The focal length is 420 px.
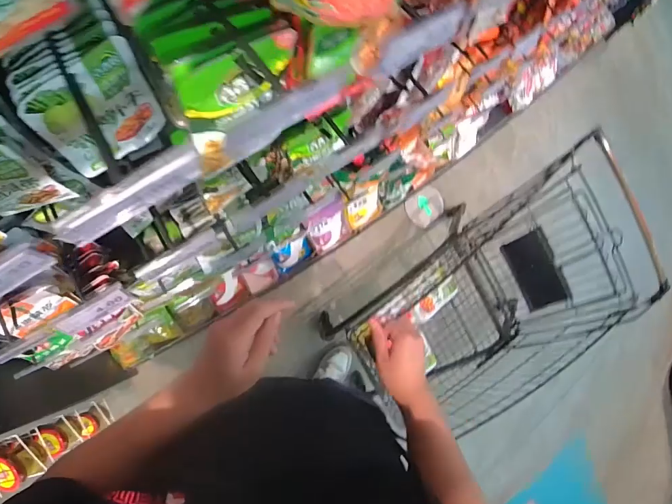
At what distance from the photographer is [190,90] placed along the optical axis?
0.294m

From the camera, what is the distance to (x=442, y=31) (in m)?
0.301

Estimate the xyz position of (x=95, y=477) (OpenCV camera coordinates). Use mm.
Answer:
(-236, 257, 349)

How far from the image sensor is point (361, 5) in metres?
0.252

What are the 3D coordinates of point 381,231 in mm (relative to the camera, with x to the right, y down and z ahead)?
(177, -76, 1623)

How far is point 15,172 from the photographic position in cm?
27.7

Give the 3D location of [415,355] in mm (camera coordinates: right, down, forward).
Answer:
(119, 149, 585)

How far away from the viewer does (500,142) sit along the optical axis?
1.737m

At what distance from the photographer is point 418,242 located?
1.705 meters

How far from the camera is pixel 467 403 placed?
97.5 cm

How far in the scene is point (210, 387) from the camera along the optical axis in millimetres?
405

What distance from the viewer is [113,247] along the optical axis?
78.9cm
